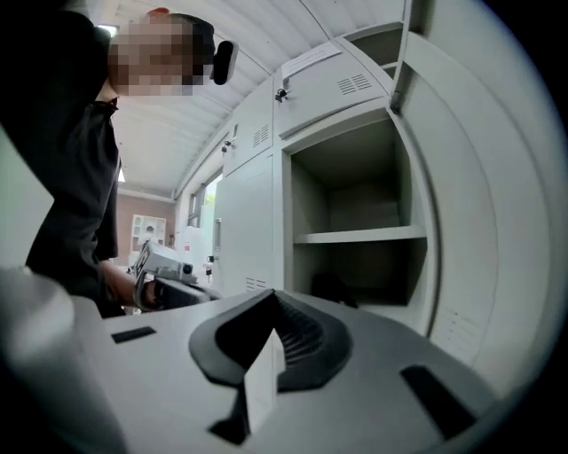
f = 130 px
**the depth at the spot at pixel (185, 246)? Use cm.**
139.9 cm

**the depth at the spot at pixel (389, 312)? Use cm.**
27.1 cm

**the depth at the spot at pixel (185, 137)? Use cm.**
191.2 cm

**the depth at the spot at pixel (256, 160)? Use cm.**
37.7 cm

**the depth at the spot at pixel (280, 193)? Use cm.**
29.9 cm

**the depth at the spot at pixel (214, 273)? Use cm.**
43.0 cm

